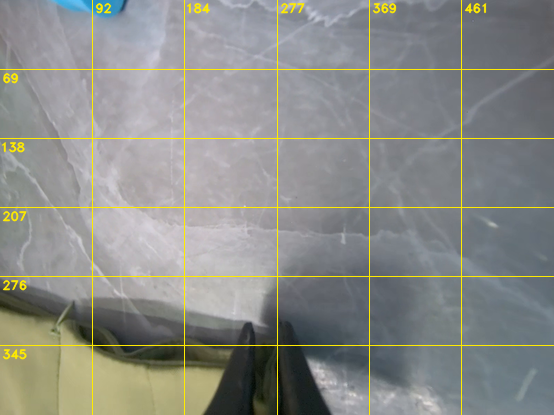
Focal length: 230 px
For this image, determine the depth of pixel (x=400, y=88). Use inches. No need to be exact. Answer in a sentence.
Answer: Its depth is about 3in.
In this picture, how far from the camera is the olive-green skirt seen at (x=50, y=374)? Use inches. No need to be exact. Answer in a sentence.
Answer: It's about 5in away.
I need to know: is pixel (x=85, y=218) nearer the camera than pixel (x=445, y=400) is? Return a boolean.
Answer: False
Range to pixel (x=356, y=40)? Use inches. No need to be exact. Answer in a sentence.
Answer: I'd estimate 3in.
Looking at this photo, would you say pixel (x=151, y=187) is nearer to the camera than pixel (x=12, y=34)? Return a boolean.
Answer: True
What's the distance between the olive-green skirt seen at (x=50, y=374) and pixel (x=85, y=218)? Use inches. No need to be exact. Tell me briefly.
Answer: roughly 4in
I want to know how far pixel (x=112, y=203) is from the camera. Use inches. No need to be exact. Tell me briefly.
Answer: Estimated at 5in.
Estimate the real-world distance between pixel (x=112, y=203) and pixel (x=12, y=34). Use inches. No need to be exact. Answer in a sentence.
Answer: My estimate is 5in.
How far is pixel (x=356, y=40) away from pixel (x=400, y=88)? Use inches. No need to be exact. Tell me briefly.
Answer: Roughly 1in in a straight line.
